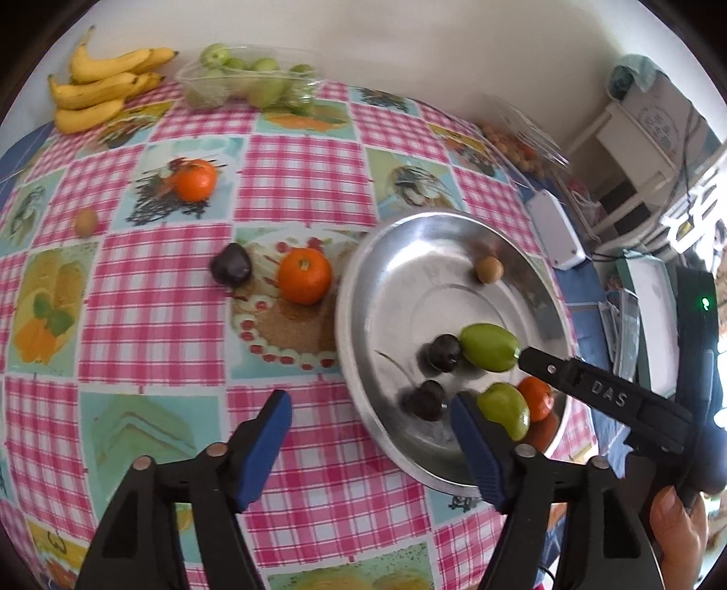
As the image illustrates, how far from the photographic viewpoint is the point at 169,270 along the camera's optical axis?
0.532ft

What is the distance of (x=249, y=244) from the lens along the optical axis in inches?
7.47

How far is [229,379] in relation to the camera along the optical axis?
0.510 feet

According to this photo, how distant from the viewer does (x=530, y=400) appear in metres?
0.191

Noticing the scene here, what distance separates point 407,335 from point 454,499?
13.3 cm

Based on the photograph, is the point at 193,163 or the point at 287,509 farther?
the point at 193,163

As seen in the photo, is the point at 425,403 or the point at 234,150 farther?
the point at 234,150

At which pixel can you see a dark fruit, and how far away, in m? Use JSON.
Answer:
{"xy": [230, 271], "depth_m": 0.159}

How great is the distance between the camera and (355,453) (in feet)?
0.540

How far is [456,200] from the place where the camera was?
289 mm

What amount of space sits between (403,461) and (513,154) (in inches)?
20.03

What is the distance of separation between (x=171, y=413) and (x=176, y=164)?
0.734 feet

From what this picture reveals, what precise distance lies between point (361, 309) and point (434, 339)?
0.195ft

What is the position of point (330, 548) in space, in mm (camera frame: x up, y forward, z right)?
(-147, 134, -25)

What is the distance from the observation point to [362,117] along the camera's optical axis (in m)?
0.300

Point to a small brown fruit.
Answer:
(85,223)

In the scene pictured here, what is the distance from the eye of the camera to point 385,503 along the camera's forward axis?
0.157m

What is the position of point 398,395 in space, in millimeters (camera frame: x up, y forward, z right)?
(-53, 187, 21)

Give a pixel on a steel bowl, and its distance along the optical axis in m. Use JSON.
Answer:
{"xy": [400, 290], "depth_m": 0.217}

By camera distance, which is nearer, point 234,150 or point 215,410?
point 215,410
